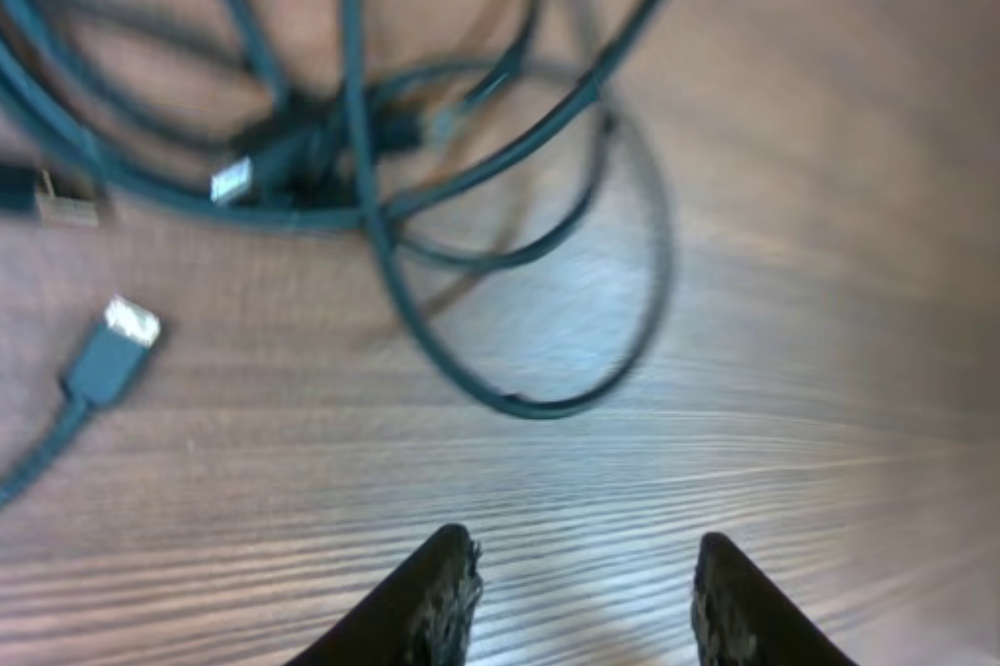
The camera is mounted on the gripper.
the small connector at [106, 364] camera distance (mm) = 173
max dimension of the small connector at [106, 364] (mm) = 28
